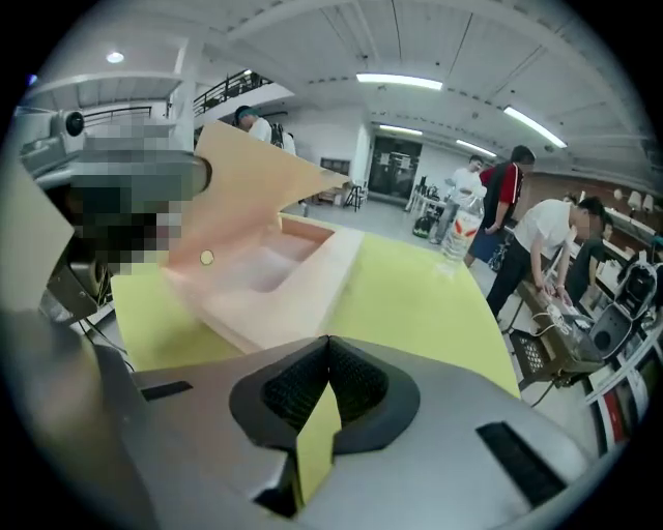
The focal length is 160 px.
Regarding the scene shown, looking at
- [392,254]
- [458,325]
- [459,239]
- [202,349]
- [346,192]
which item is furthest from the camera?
[346,192]

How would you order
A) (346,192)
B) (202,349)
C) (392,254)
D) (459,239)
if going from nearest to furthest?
(202,349)
(459,239)
(392,254)
(346,192)

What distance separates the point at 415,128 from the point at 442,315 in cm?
556.9

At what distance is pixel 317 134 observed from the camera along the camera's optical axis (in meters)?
3.582

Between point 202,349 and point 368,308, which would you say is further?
point 368,308

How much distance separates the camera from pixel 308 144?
3.790 m

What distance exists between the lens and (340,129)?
3.385 meters

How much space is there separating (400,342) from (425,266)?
0.833 feet

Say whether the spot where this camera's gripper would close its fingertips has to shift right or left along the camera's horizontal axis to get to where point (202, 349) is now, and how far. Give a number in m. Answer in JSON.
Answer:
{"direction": "left", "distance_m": 0.171}

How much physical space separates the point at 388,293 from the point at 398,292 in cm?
2.1

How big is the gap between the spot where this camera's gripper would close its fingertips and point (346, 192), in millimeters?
4335

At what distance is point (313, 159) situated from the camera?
3.972 metres

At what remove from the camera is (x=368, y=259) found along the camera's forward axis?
39.0 cm

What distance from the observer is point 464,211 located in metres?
0.289

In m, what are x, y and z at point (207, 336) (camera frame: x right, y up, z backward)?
(-0.179, -0.110, -0.176)

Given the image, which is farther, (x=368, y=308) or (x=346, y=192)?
(x=346, y=192)

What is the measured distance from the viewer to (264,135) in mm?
1191

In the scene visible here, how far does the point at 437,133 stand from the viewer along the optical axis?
3.257 meters

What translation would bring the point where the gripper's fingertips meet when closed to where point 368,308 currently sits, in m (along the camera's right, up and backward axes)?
(0.068, -0.028, -0.146)

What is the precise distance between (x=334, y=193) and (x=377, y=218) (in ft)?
4.765

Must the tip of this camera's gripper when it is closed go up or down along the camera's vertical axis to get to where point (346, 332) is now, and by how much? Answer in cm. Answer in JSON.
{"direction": "down", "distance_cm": 5.1}

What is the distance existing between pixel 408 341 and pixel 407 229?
3485 millimetres

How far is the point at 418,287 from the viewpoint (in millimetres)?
307

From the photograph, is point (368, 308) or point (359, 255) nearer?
point (368, 308)

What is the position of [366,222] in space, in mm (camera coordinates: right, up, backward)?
(731, 839, -3259)

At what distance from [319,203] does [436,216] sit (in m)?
3.427

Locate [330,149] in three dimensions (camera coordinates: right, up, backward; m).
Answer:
(-0.034, 3.028, -3.711)
